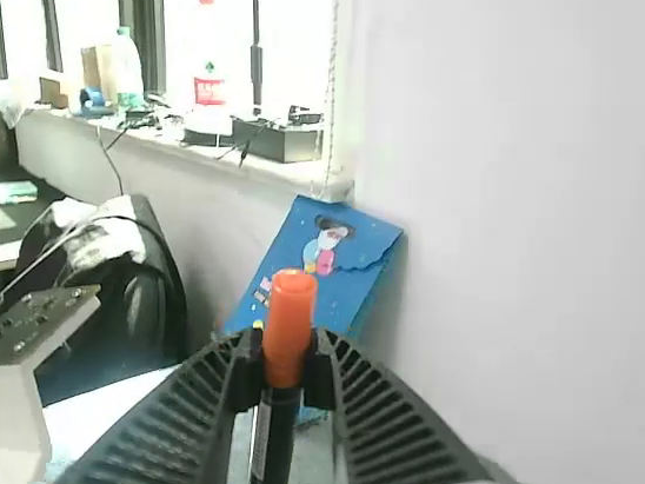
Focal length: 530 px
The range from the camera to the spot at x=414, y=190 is 23.4 inches.
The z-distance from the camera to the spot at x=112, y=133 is 45.9 inches.
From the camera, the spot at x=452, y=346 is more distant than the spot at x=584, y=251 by 4.9 inches.
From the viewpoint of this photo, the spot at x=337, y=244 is 25.8 inches away.
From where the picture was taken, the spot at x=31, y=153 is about 67.6 inches away.
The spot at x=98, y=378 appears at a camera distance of 32.9 inches.
